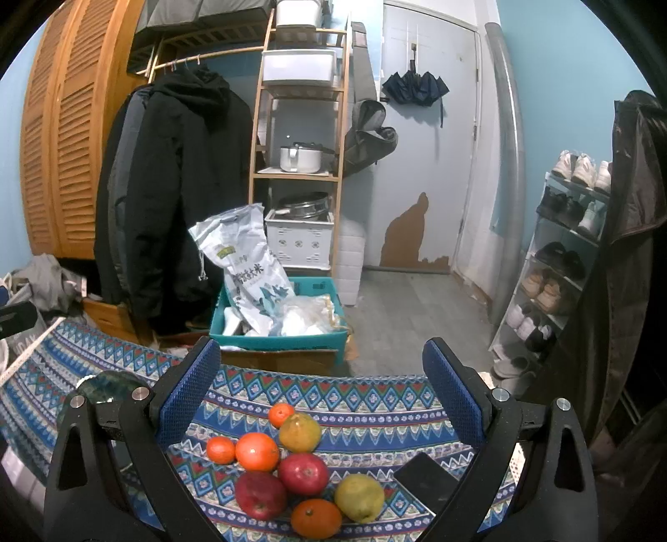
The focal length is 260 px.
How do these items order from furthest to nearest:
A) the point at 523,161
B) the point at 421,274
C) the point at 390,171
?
1. the point at 421,274
2. the point at 390,171
3. the point at 523,161

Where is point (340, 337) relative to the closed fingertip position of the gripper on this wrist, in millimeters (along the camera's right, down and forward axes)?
(43, 130, 494)

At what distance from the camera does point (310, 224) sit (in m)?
0.802

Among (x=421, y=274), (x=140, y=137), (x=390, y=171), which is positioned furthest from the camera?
(x=421, y=274)

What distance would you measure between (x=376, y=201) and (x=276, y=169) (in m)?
0.880

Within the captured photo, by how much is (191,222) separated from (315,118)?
68.1cm

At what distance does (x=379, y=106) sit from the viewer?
74.3 centimetres

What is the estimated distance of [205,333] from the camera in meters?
0.867

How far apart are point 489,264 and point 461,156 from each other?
753 mm

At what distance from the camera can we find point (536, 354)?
0.725 m

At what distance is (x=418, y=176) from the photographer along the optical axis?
1.511m

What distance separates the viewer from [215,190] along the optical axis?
684mm

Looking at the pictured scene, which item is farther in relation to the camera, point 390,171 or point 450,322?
point 390,171

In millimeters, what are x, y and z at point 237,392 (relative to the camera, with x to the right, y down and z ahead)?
(-153, 223, 410)

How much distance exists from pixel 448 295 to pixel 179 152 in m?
1.614

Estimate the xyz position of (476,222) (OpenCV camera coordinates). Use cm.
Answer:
(106.4, -32.4, 152.9)

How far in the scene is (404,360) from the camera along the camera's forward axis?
3.343ft

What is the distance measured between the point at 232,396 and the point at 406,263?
1.606m

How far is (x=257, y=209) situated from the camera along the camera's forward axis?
0.695 metres

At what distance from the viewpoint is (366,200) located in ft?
3.672

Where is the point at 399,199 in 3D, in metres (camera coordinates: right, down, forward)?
(0.498, -0.460, 1.580)

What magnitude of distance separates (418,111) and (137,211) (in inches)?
62.47

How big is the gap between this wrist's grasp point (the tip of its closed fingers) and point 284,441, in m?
0.279

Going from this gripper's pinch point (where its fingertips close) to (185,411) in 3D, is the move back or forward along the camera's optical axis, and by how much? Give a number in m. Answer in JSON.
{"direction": "back", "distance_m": 0.058}

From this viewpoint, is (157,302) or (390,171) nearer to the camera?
(157,302)

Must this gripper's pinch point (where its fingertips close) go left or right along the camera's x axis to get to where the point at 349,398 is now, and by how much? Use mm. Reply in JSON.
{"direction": "right", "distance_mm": 48}

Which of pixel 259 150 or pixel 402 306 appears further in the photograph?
pixel 402 306
